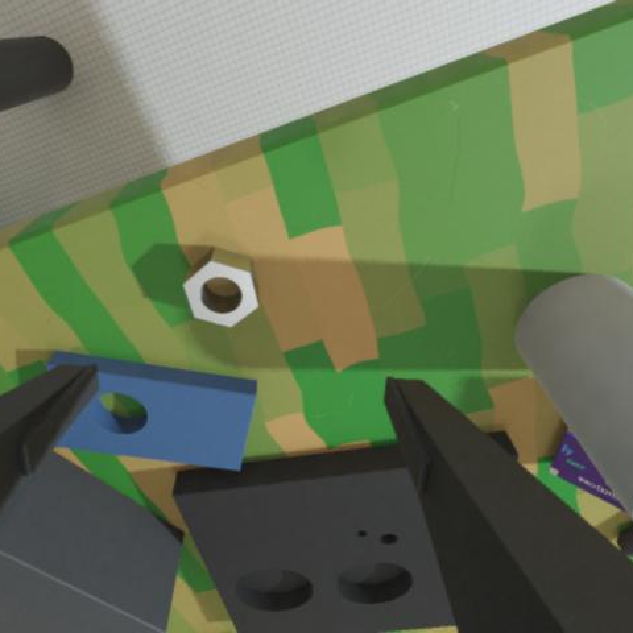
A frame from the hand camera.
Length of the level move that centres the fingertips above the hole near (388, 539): 18.0 centimeters
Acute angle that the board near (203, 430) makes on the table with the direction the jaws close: 9 deg
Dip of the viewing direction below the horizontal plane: 57 deg
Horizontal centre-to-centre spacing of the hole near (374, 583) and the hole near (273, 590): 6.1 centimeters
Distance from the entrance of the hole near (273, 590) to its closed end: 1.2 centimeters
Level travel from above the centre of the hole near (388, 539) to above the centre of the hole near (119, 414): 16.1 centimeters
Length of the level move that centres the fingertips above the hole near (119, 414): 9.9 centimeters
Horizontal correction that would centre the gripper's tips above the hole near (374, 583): 22.2 centimeters
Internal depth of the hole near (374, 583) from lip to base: 1.2 centimeters
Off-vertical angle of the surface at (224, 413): 90 deg
